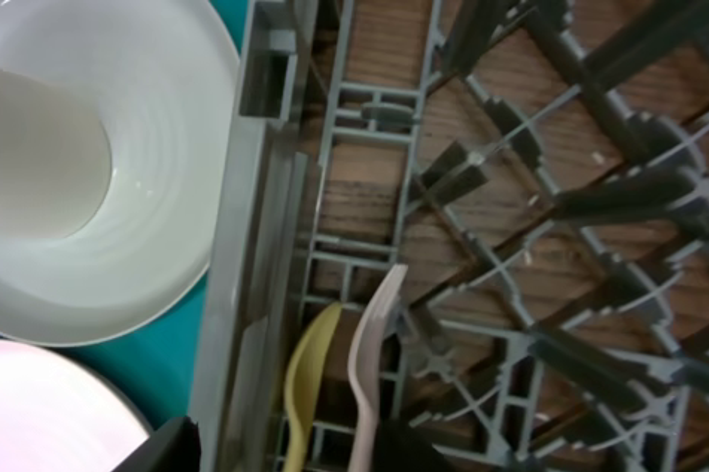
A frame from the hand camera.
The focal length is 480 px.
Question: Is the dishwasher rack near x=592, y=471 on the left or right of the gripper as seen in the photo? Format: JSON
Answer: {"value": "right"}

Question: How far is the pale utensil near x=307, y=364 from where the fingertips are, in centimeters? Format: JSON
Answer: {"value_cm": 10}

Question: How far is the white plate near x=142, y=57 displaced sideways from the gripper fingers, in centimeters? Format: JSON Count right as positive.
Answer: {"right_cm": -7}

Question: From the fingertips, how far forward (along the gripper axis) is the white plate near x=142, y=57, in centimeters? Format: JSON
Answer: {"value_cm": 17}

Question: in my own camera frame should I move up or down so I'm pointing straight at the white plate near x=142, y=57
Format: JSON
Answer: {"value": "up"}

